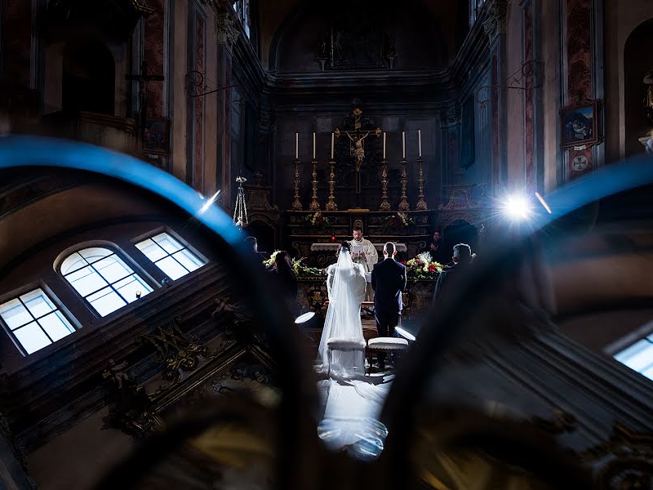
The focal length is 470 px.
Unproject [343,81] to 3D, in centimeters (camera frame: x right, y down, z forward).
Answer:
(56, -544, 1558)

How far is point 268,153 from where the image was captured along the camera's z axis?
1545 cm

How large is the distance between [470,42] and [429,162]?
386 centimetres

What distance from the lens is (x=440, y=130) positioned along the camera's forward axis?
15.4 m

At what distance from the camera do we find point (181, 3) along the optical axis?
8.85m

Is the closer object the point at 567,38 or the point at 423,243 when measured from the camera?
the point at 567,38

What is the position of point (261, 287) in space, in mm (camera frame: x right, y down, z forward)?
(-101, 66, 734)

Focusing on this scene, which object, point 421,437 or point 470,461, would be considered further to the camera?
point 470,461

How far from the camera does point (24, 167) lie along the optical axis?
0.59 meters

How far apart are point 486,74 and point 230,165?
6.90 m

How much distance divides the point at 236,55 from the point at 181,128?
455cm

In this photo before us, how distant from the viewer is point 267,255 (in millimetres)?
12726

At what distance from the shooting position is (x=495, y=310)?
0.68 meters

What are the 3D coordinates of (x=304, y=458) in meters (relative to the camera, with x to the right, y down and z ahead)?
(-0.04, 0.34, 0.74)

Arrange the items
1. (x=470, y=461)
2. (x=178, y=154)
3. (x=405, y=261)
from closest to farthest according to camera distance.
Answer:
(x=470, y=461) → (x=178, y=154) → (x=405, y=261)

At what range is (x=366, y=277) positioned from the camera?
7.71m

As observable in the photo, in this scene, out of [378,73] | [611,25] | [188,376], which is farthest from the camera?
[378,73]

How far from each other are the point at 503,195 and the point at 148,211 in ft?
34.3

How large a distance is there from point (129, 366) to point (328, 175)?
13.2 m

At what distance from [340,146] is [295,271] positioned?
312 inches

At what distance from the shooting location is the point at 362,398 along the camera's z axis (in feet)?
15.7

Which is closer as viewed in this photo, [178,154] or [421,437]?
[421,437]

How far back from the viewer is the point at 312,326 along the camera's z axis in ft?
26.1
